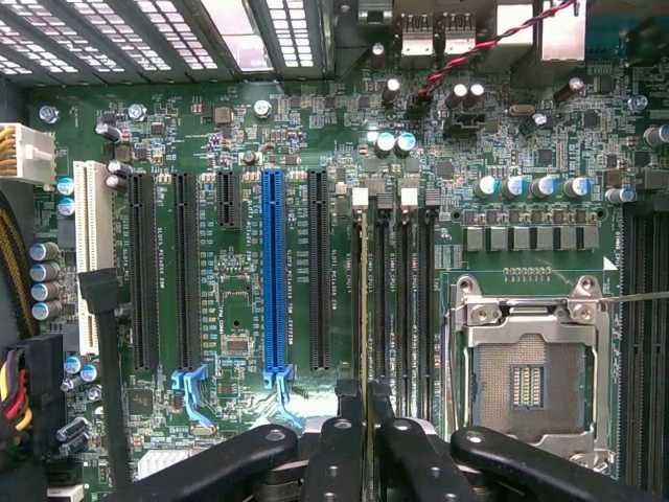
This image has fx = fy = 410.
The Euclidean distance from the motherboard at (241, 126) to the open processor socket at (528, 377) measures 17.7 centimeters.
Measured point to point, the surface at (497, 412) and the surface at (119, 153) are 21.3 centimeters apart.
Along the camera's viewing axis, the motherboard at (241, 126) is 19.0 centimeters out.
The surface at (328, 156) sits 19.0 centimeters from the camera.
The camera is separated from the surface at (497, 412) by 19.0 centimeters.
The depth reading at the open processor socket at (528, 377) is 19.0 centimeters.
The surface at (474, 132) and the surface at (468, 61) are 3.0 centimeters apart.
